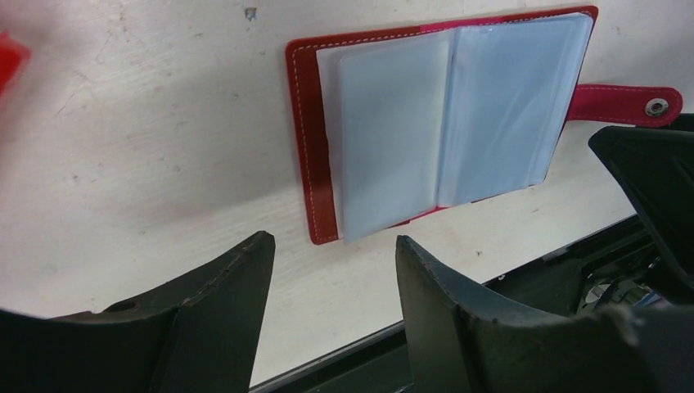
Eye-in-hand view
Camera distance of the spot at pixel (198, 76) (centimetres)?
13.4 centimetres
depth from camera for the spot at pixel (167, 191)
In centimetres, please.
15.4 centimetres
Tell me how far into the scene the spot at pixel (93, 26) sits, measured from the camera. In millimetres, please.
116 millimetres
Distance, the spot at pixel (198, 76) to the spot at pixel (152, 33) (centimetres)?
2.0 centimetres
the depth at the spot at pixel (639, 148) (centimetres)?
16.7 centimetres
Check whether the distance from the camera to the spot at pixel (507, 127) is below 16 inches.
Yes
